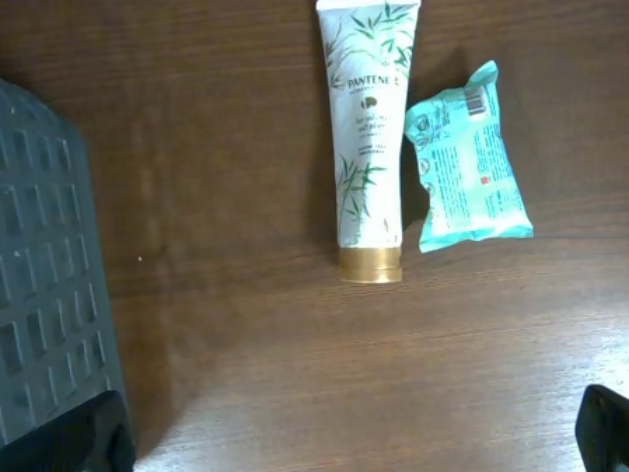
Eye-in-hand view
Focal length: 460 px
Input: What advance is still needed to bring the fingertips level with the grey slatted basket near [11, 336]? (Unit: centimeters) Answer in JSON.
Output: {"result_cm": 12.7}
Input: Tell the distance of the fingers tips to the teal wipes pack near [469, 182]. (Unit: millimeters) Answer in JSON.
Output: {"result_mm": 265}
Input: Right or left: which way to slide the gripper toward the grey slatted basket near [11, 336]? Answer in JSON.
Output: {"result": "left"}
